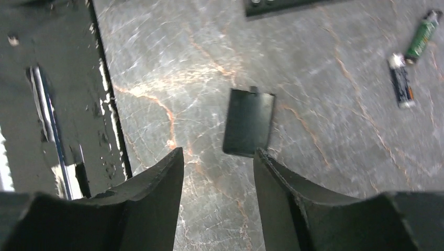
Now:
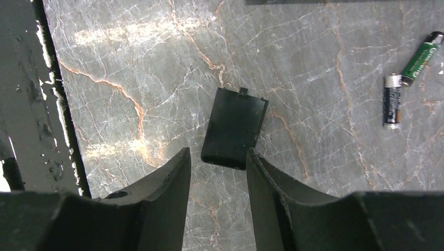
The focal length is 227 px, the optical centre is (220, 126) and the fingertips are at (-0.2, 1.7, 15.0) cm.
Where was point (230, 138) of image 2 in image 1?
[246, 129]
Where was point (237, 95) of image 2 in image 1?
[248, 93]
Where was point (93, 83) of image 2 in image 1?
[136, 98]
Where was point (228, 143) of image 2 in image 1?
[245, 136]
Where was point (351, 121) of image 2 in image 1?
[363, 105]
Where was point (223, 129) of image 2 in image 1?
[240, 125]
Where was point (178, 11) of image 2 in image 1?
[195, 35]
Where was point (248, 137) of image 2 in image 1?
[263, 130]
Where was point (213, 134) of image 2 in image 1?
[231, 129]
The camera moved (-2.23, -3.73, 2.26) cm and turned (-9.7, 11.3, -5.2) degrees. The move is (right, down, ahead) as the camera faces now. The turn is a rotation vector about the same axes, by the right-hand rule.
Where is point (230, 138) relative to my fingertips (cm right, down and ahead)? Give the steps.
Same point in image 1: (246, 129)
Lens distortion: small
Without the rotation = (246, 129) rotated by (9.7, -11.3, 5.2) degrees = (202, 91)
Shift in y = 91 - 138 = -47 px
Pixels from centre = 91 - 126 = -35 px
Depth = (focal length * move down - pixels from centre * move ahead) / shift = (227 * (-3.73) - (-35) * 2.26) / (-47) = (-846.71 - (-79.1)) / (-47) = -767.61 / (-47) = 16.3 cm
Right of the camera = (x - centre x) * depth / focal length = (230 - 220) * 16.3 / 227 = 0.7 cm
Down from the camera = (y - centre y) * depth / focal length = (138 - 126) * 16.3 / 227 = 0.9 cm
Offset = (right, down, depth) - fingertips = (0.7, 0.9, 16.3) - (-0.2, 1.7, 15.0) = (0.9, -0.8, 1.3) cm
Between the fingers? maybe
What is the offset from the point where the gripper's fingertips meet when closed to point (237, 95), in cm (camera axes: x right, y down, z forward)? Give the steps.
Same point in image 1: (248, 93)
Lens distortion: small
Without the rotation = (248, 93) rotated by (9.7, -11.3, 5.2) degrees = (208, 53)
Shift in y = 53 - 95 = -42 px
Pixels from centre = 53 - 126 = -73 px
Depth = (focal length * move down - pixels from centre * move ahead) / shift = (227 * (-3.73) - (-73) * 2.26) / (-42) = (-846.71 - (-164.98)) / (-42) = -681.73 / (-42) = 16.2 cm
Right of the camera = (x - centre x) * depth / focal length = (237 - 220) * 16.2 / 227 = 1.2 cm
Down from the camera = (y - centre y) * depth / focal length = (95 - 126) * 16.2 / 227 = -2.2 cm
Offset = (right, down, depth) - fingertips = (1.2, -2.2, 16.2) - (-0.2, 1.7, 15.0) = (1.4, -3.9, 1.2) cm
Between the fingers? no
